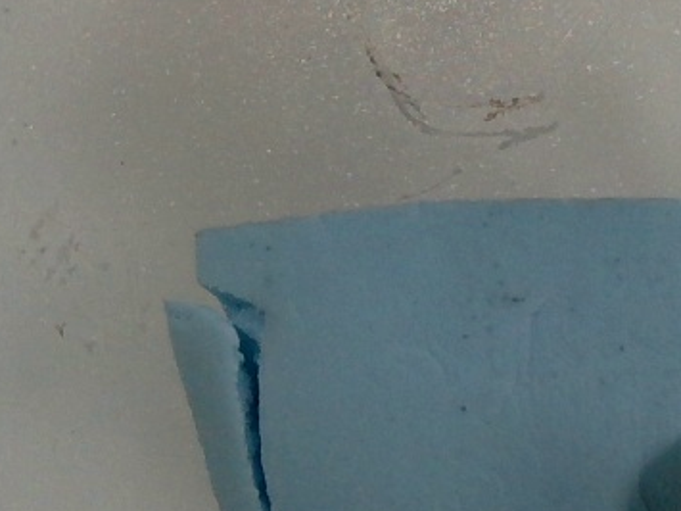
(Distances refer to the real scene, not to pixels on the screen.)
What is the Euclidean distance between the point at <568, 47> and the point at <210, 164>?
7.1 centimetres
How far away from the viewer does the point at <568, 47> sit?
13.0 centimetres
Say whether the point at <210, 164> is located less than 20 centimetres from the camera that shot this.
Yes
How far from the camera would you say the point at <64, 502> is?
15.9 centimetres
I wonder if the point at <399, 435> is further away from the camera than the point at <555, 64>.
No
